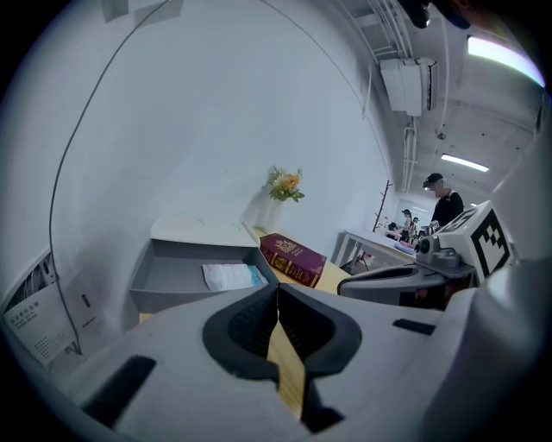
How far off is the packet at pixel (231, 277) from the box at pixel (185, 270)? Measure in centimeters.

9.9 centimeters

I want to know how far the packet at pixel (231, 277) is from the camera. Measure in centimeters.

Roughly 23.4 centimeters.

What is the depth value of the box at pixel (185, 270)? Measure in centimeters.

I'd estimate 22.6 centimeters.

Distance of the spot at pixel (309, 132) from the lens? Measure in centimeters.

I'd say 67.4 centimeters.

